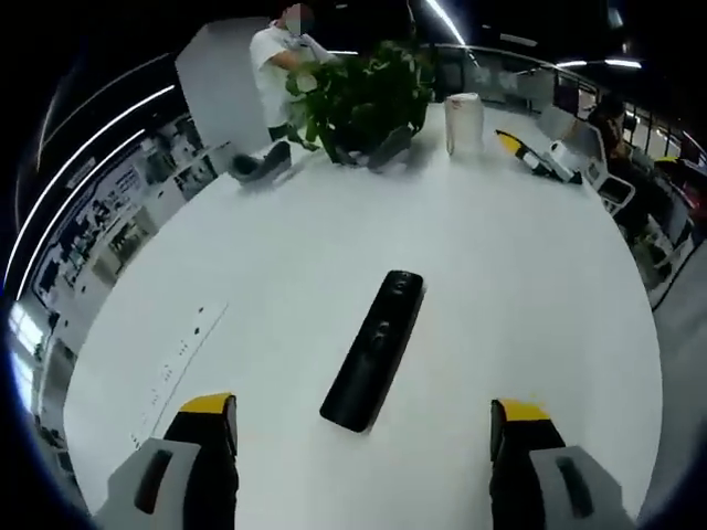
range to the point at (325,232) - 31.8 centimeters
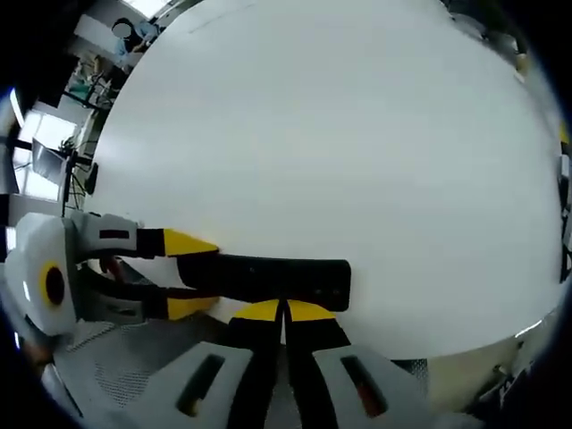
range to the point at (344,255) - 12.5 centimeters
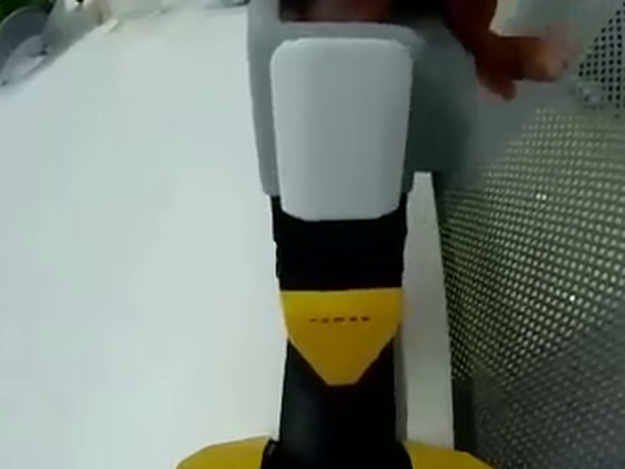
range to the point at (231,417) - 12.8 centimeters
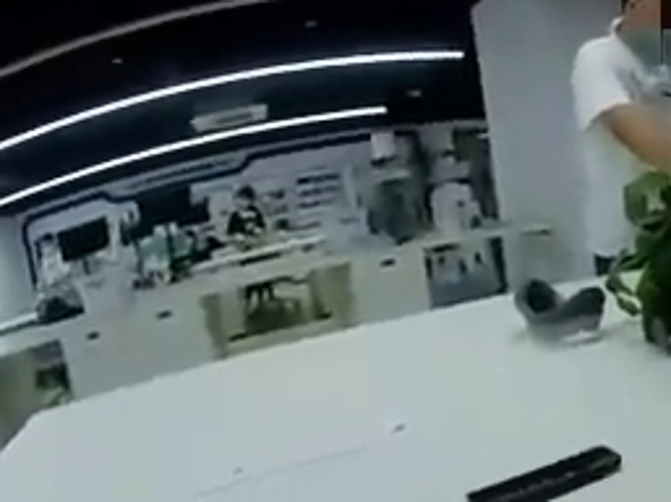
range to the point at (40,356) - 311.7 centimeters
